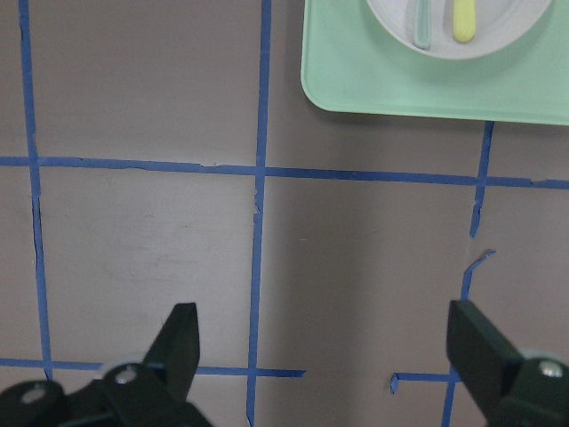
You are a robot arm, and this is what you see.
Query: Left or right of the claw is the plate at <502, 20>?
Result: Going by the photo, right.
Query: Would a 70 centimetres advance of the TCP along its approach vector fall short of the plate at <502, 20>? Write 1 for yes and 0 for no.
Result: 0
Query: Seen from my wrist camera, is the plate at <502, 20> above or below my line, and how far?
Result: 17.3 centimetres up in the wrist view.
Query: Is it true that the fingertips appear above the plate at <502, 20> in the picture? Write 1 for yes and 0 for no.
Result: 0.
